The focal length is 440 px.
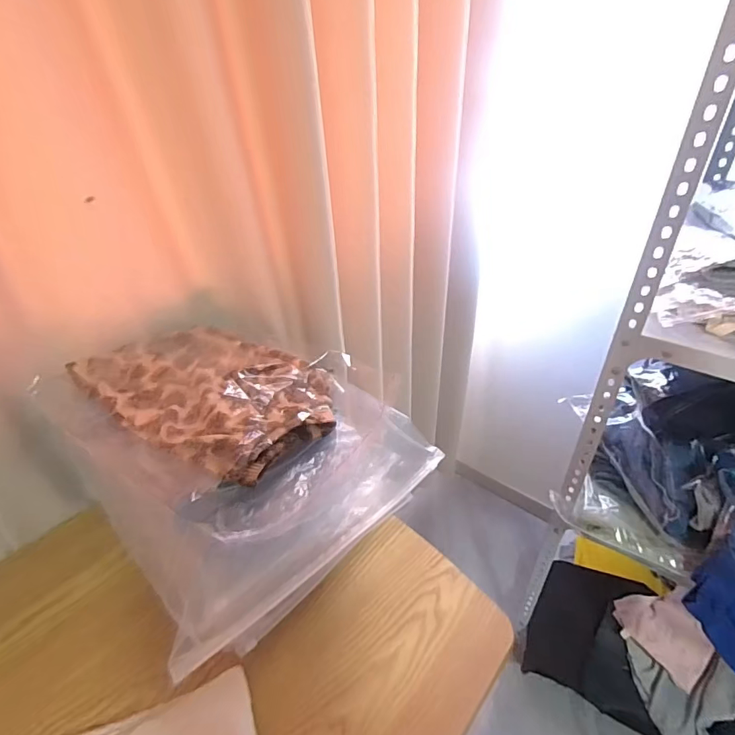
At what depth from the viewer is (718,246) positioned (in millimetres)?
568

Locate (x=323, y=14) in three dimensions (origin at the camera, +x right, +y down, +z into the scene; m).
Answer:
(-0.056, -0.452, 0.558)

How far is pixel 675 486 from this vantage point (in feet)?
2.317

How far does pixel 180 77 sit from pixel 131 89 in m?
0.060

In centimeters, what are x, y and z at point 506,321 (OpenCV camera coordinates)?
(42.7, -14.1, 133.9)

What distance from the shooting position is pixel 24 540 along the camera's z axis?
656mm

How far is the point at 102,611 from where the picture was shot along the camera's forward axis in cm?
55.8

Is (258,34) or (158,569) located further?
(258,34)

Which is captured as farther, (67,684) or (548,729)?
(548,729)

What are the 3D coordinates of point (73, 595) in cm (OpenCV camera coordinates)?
(-38.9, 30.2, 57.8)

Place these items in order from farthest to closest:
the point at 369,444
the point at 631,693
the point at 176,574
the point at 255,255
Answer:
the point at 631,693 > the point at 255,255 > the point at 369,444 > the point at 176,574

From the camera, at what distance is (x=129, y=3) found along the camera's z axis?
48.5cm

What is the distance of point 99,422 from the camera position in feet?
1.780

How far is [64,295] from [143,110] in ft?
0.839

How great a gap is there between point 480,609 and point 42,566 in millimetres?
605

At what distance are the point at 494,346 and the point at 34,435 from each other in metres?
1.184

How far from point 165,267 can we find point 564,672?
1233 millimetres

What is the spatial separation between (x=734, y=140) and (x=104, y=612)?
1.209 metres

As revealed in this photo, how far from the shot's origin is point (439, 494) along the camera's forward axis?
1.769 meters

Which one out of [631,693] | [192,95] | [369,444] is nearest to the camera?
[369,444]

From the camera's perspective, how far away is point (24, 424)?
583 millimetres

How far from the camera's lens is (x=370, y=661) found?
496 mm

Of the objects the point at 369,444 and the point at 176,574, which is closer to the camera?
the point at 176,574
